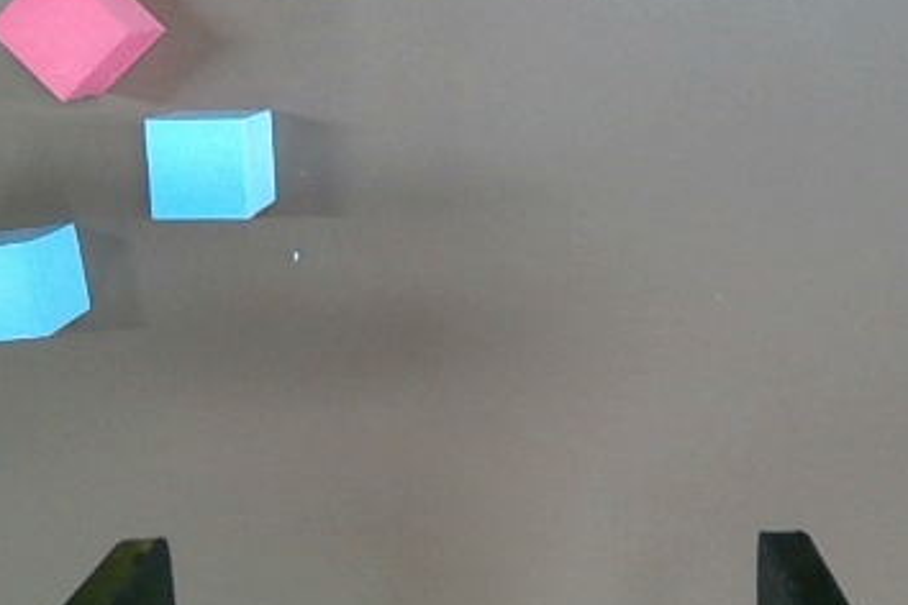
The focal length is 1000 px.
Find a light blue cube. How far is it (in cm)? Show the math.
Position in the image: (209, 155)
Edges: (149, 168), (272, 164)
Span in pixels = sqrt((272 - 149)**2 + (168 - 164)**2) = 123 px
True span ~ 7.1 cm
Distance from the camera = focal length * true span / span in pixels = 1000 * 7.1 / 123 = 57.7 cm
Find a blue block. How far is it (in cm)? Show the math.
Position in the image: (16, 283)
Edges: (6, 233), (20, 340)
Span in pixels = sqrt((20 - 6)**2 + (340 - 233)**2) = 108 px
True span ~ 6.5 cm
Distance from the camera = focal length * true span / span in pixels = 1000 * 6.5 / 108 = 60.2 cm
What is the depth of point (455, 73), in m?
0.630
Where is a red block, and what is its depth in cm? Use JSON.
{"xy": [73, 26], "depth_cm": 56.8}
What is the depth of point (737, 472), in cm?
67.5
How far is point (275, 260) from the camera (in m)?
0.653
